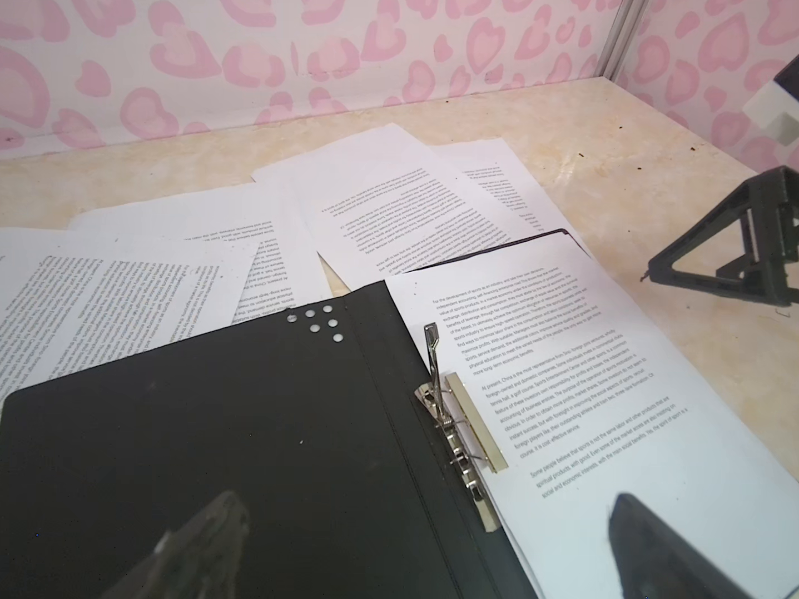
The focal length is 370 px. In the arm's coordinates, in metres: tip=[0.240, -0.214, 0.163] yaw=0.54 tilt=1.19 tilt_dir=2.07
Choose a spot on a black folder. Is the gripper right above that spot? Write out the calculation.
Black folder: at (267, 411)
Going straight down, the gripper lands at: (390, 593)
Offset right in the image ≈ -0.091 m
Offset up in the image ≈ 0.097 m
Image right, in the arm's axes = (cos(yaw), sin(yaw)) = (cos(0.54), sin(0.54)) = (0.858, 0.514)
Image up, in the arm's axes = (-sin(yaw), cos(yaw)) = (-0.514, 0.858)
Move = offset right · image right + offset up · image up = -0.091 · (0.858, 0.514) + 0.097 · (-0.514, 0.858) = (-0.128, 0.036) m
Target = tip + move = (0.240, -0.214) + (-0.128, 0.036) = (0.112, -0.178) m
Distance to move = √((-0.128)² + 0.036²) = 0.133 m
Lined up (within 0.02 m)? 0.133 ≥ 0.02, so no
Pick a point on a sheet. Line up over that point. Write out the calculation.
Sheet: at (23, 305)
Going straight down, the gripper lands at: (390, 593)
Offset right in the image ≈ -0.301 m
Offset up in the image ≈ 0.173 m
Image right, in the arm's axes = (cos(yaw), sin(yaw)) = (cos(0.54), sin(0.54)) = (0.858, 0.514)
Image up, in the arm's axes = (-sin(yaw), cos(yaw)) = (-0.514, 0.858)
Move = offset right · image right + offset up · image up = -0.301 · (0.858, 0.514) + 0.173 · (-0.514, 0.858) = (-0.347, -0.006) m
Target = tip + move = (0.240, -0.214) + (-0.347, -0.006) = (-0.107, -0.220) m
Distance to move = √((-0.347)² + (-0.006)²) = 0.347 m
Lined up before moving (within 0.02 m)? 0.347 ≥ 0.02, so no
